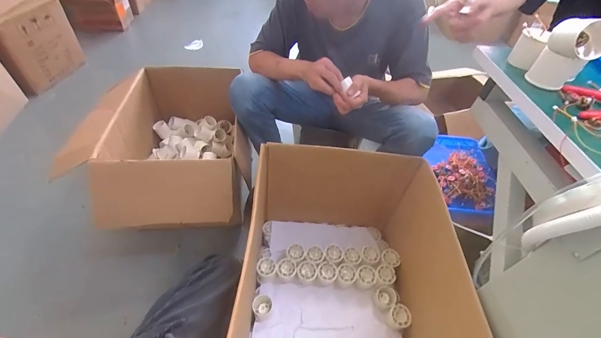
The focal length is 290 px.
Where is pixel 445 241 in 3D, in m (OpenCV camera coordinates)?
(0.393, 0.196, 0.788)

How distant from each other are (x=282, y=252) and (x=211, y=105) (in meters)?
0.677

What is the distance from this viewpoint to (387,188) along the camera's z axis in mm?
841

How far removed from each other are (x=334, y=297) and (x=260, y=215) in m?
0.321

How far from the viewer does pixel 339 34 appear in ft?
2.810

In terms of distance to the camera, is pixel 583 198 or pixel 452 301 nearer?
pixel 583 198

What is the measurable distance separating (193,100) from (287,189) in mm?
598

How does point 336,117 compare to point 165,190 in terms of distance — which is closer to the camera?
point 165,190

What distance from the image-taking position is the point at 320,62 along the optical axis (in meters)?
0.730

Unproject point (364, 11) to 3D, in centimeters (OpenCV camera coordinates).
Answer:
(18.0, -44.3, 81.5)

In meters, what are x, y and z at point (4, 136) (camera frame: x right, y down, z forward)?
(-1.265, -0.141, 1.262)

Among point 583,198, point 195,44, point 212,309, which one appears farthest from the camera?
point 195,44

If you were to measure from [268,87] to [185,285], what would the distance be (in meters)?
0.551

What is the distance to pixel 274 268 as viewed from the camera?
0.806 meters

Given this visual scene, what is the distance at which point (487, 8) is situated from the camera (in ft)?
1.924

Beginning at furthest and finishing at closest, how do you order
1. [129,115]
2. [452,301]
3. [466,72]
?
1. [466,72]
2. [129,115]
3. [452,301]

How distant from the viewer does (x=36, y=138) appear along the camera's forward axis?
4.301 feet

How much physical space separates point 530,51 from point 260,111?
64.3 cm

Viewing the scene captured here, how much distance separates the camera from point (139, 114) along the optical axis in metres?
1.108

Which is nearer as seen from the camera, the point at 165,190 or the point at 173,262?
the point at 165,190

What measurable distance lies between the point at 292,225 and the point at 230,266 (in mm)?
306

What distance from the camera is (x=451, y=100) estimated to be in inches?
64.30

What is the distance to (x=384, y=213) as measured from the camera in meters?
0.901
